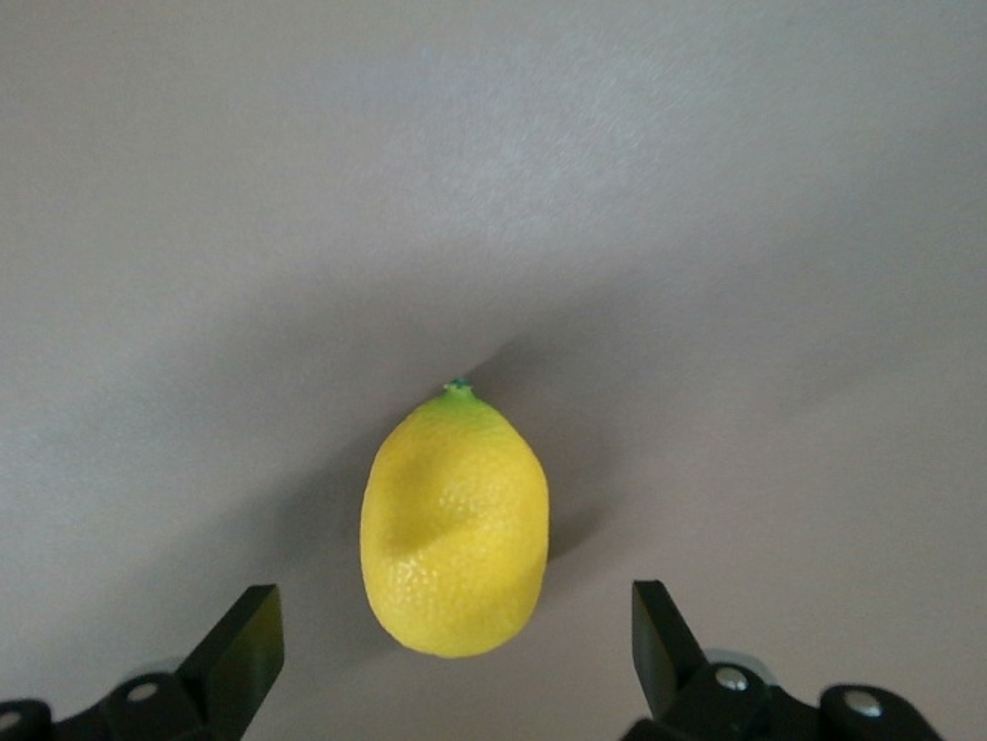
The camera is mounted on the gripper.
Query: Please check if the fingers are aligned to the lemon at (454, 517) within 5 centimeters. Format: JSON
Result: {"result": true}
